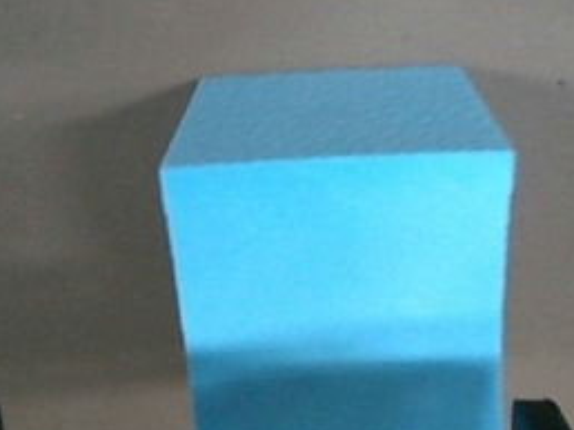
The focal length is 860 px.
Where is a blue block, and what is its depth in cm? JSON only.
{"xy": [339, 201], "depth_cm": 14.1}
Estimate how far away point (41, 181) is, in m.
0.21
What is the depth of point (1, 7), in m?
0.20
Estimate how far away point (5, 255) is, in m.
0.21
